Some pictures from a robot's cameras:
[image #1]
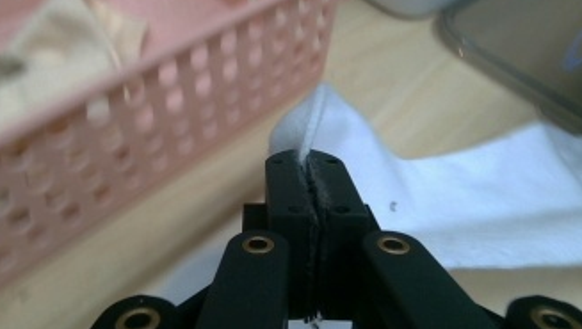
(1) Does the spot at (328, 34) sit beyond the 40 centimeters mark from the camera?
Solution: No
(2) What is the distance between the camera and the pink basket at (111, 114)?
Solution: 14.0 centimeters
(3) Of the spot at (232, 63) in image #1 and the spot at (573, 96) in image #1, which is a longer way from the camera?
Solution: The spot at (573, 96) in image #1
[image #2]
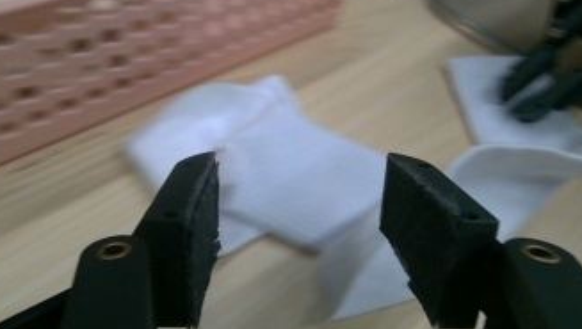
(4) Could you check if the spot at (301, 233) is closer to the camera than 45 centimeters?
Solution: Yes
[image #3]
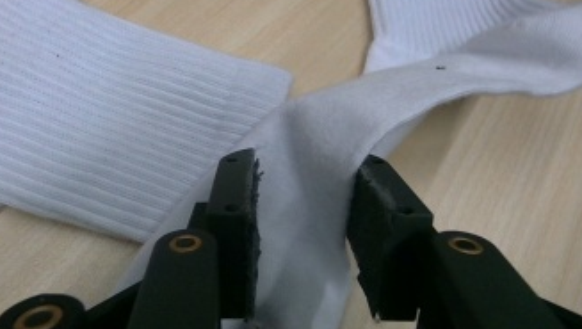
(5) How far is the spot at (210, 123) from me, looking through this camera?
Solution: 13.4 centimeters
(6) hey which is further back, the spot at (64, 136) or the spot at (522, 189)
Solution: The spot at (522, 189)
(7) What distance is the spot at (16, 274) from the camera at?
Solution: 10.4 centimeters
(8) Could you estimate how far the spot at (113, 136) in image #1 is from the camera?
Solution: 14.9 centimeters
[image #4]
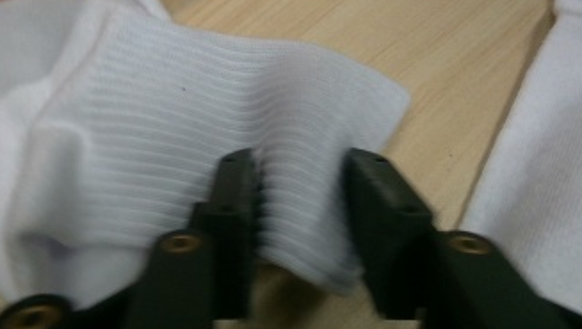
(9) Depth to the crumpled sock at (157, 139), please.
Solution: 9.8 centimeters
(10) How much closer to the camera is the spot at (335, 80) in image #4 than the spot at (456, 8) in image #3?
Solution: 6.9 centimeters
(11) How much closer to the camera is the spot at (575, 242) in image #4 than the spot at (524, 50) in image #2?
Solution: 22.4 centimeters
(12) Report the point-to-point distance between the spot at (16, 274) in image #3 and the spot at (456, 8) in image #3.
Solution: 19.7 centimeters
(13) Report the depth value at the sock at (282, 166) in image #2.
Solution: 21.0 centimeters
